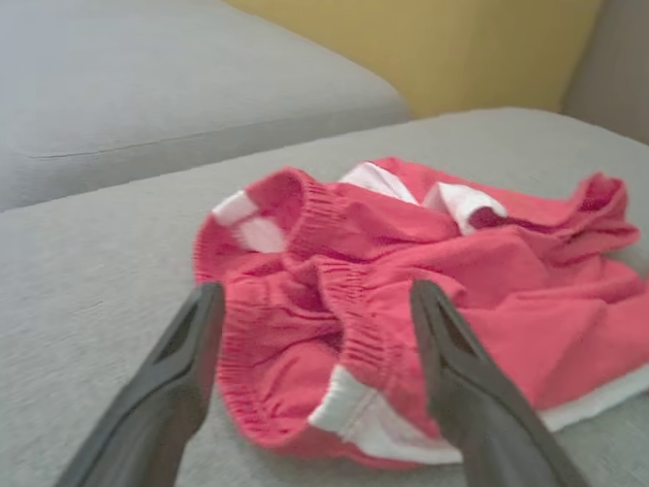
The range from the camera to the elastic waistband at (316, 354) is 0.18 m.
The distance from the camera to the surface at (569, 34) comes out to 0.76 m.
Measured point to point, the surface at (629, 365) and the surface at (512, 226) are 0.08 m apart.
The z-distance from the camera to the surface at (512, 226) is 0.25 m.
